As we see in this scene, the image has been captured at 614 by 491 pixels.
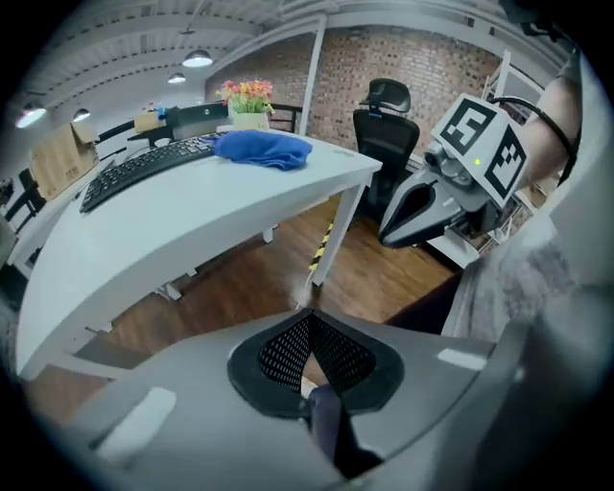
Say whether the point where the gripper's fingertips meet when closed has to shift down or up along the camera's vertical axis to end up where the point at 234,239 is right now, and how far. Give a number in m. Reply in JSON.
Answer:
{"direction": "up", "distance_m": 0.056}

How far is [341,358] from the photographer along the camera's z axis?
0.07 metres

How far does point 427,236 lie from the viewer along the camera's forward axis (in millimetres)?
123

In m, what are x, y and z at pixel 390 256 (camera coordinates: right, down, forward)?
(0.708, 0.127, 1.158)

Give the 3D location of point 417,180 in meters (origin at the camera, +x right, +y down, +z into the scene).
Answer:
(0.140, -0.079, 0.153)

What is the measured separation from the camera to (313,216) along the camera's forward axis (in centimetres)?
136.1

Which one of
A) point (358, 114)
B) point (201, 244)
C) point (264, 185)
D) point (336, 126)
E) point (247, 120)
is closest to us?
point (201, 244)

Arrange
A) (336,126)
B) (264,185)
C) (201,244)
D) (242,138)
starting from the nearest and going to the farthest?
(201,244) → (264,185) → (242,138) → (336,126)

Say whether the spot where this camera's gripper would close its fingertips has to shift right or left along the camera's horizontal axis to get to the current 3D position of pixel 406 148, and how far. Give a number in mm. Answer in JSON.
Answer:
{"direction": "right", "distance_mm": 535}

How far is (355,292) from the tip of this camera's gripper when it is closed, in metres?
0.88

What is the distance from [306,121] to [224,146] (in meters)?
2.37

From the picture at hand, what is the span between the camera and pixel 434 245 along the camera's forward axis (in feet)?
3.96

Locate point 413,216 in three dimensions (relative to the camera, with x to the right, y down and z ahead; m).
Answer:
(0.106, -0.026, 0.129)

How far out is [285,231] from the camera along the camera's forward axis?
1.17 metres

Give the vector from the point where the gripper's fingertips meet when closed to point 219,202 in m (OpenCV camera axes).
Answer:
(-0.099, -0.093, 0.020)

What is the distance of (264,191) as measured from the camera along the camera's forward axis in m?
0.16

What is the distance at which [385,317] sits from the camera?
79.0 cm

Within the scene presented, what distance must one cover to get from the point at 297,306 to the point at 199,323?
0.56m

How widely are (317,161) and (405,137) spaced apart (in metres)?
0.75

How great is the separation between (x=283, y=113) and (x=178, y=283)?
2.69 metres

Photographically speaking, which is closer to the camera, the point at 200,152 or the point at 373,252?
the point at 200,152

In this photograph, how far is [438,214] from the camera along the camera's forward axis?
0.359 feet

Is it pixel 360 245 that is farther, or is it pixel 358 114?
pixel 360 245

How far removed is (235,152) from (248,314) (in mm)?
769

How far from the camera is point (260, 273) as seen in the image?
88.1 cm

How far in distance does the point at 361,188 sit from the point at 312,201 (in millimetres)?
310

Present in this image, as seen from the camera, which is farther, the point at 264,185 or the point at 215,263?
the point at 215,263
